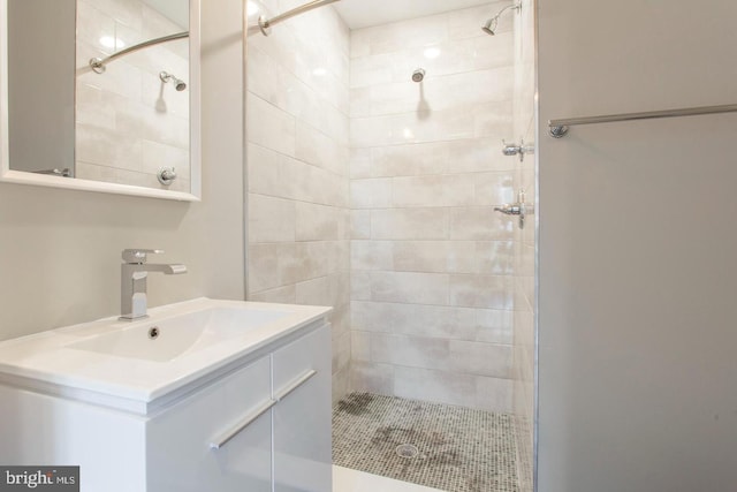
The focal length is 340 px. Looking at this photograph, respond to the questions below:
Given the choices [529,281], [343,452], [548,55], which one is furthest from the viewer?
[343,452]

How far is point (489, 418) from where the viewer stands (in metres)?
2.17

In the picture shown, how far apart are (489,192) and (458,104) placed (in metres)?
0.63

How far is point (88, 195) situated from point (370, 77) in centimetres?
204

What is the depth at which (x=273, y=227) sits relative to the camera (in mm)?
1681

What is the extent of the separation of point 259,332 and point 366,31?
2412 mm

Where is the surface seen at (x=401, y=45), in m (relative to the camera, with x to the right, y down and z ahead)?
(0.23, -1.40, 2.39)

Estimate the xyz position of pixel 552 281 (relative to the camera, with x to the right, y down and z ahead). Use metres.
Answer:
(0.58, 0.11, 1.08)

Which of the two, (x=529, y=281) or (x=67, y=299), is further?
(x=529, y=281)

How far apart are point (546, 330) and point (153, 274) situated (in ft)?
4.18

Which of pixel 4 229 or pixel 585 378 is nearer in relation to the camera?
pixel 4 229

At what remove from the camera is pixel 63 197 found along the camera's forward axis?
0.87 meters

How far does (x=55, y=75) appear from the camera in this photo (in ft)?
2.83

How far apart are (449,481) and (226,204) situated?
1.62 metres

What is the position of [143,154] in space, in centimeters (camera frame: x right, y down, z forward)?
(-71, -29, 107)

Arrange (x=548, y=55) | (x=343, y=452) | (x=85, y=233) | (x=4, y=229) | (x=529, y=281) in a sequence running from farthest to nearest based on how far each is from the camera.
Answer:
(x=343, y=452), (x=529, y=281), (x=548, y=55), (x=85, y=233), (x=4, y=229)

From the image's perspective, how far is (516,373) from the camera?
1.90m

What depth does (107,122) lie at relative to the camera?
0.97 meters

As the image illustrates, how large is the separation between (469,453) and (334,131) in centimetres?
208

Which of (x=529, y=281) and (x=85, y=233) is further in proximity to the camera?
(x=529, y=281)

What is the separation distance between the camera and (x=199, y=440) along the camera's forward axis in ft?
2.04

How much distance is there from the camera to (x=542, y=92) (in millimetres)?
1077

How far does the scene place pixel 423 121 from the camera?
92.6 inches
